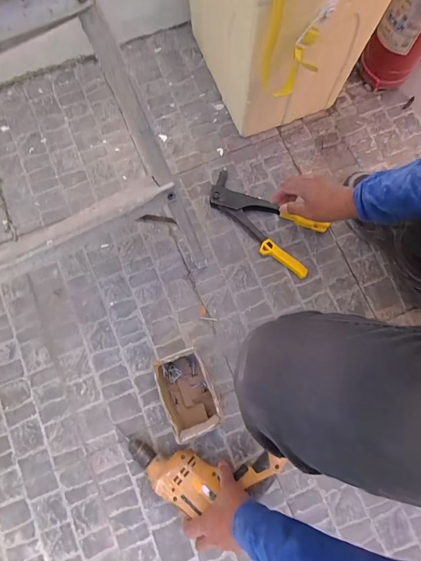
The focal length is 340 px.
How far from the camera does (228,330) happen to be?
0.653 metres

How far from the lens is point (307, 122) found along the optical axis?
0.734 m

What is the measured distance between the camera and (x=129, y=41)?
0.762 metres

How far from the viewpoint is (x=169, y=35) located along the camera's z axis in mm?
778

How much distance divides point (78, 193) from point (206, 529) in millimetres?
646

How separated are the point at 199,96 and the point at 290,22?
0.307 m

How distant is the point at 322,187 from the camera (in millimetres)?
524

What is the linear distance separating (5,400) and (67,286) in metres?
0.240

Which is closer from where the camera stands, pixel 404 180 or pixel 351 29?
pixel 404 180

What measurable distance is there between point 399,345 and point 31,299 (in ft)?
2.056

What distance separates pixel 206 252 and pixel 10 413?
0.476 meters

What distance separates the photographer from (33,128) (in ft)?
2.403

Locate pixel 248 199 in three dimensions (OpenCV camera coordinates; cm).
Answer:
(7.6, -16.3, 67.5)

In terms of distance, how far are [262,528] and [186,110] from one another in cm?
76.9

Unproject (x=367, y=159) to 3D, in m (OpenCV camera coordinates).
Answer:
(0.339, -0.261, 0.725)

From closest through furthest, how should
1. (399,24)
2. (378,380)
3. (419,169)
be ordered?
(378,380), (419,169), (399,24)

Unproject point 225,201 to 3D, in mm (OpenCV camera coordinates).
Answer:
(30, -159, 673)

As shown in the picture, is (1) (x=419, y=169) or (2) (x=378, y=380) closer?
(2) (x=378, y=380)

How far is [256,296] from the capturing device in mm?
673

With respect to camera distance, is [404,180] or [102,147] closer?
[404,180]

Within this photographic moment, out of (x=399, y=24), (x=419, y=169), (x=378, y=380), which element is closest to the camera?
(x=378, y=380)

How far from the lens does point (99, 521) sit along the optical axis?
588 mm

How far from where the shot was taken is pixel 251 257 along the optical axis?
68.4 cm
